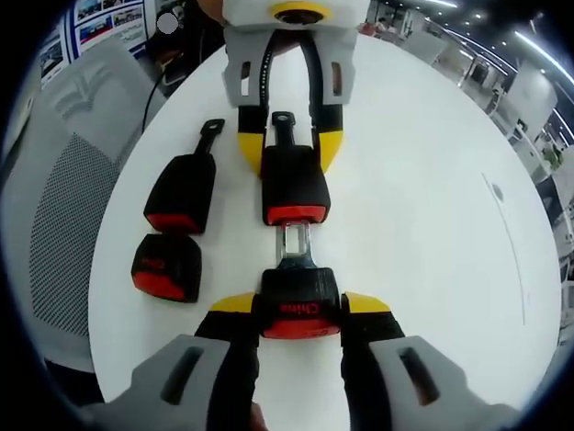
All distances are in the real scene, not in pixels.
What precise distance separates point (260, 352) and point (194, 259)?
0.262 feet

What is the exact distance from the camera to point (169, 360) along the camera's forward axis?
4.4 cm

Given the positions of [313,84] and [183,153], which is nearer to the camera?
[313,84]

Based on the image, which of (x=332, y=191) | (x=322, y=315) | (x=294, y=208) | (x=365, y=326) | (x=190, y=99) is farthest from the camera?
(x=190, y=99)

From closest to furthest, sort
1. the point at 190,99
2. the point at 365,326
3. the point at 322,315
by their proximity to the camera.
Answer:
the point at 365,326, the point at 322,315, the point at 190,99

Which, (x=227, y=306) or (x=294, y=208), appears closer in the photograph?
(x=227, y=306)

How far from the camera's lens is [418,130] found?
0.259 metres

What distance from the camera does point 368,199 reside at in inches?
7.09

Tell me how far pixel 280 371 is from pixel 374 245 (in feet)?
0.413

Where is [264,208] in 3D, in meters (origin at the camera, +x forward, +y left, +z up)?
(0.143, 0.016, 0.005)

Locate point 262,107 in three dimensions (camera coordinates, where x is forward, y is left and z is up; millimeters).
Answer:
(126, 19, 78)

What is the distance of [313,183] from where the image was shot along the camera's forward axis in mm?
146

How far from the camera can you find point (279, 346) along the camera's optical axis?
113 millimetres

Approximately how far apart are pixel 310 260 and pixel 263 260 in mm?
36

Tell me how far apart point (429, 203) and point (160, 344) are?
30.1 centimetres

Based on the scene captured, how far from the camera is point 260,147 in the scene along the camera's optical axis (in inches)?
5.83

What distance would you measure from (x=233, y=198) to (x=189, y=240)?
5.9 centimetres

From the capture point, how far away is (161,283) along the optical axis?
10.2 centimetres

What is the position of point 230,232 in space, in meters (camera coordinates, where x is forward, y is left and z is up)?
(0.155, 0.047, -0.014)

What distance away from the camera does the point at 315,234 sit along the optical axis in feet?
0.518

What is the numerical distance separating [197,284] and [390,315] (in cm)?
12.4

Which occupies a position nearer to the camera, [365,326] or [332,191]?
[365,326]

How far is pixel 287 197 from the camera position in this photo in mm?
138
